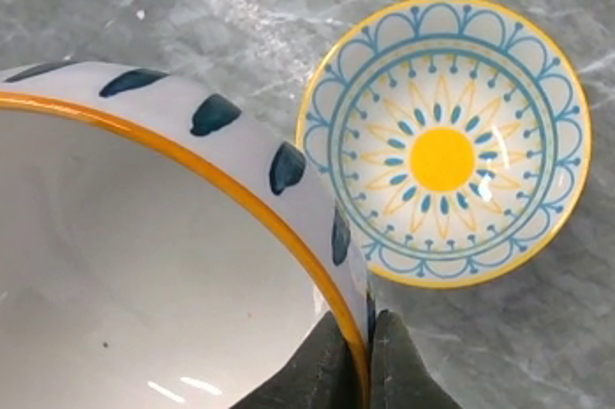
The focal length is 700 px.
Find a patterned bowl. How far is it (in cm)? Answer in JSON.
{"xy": [446, 127], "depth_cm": 33.3}
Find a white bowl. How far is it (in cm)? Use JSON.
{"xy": [66, 254], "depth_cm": 17.1}
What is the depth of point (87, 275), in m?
0.174
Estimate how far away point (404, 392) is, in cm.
9.7
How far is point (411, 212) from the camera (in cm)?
33.0
